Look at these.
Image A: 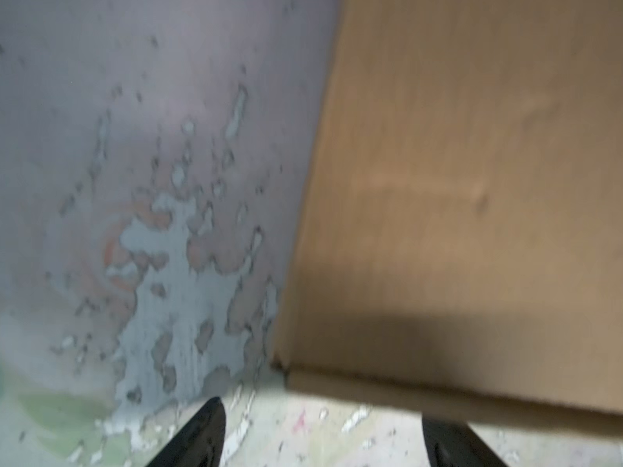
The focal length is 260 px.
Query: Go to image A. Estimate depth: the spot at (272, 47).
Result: It's roughly 3.7 inches from the lens.
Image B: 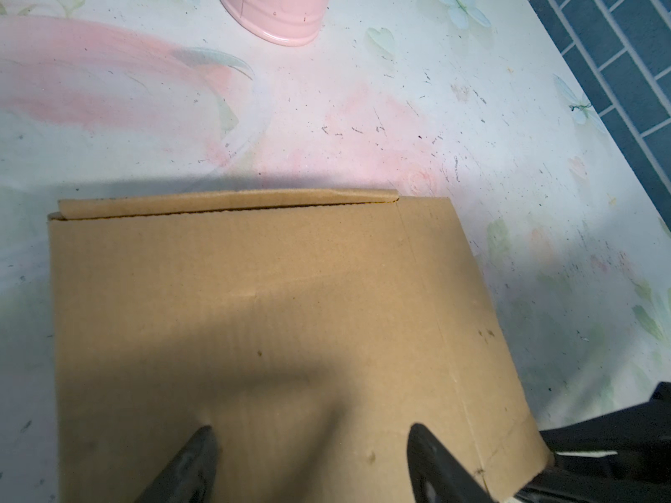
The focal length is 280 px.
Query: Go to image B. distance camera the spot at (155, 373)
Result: Maybe 3.4 inches.
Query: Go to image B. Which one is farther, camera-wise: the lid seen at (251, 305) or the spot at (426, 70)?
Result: It's the spot at (426, 70).
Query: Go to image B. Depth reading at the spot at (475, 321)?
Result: Roughly 6.4 inches from the viewpoint.
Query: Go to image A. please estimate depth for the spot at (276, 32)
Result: About 3.7 inches from the camera.
